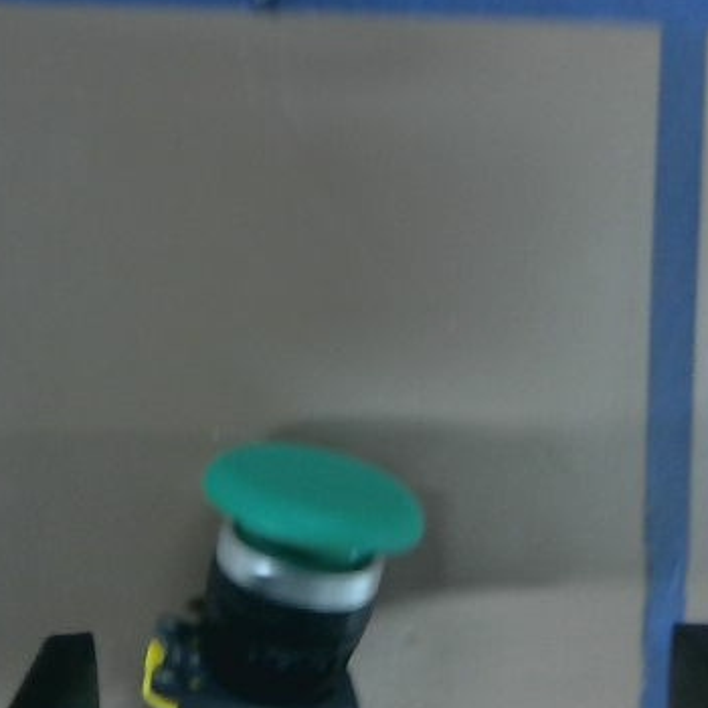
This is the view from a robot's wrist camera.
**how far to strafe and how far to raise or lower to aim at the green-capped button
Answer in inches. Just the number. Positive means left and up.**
(0.4, 0.8)

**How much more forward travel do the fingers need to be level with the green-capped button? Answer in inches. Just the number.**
0.8

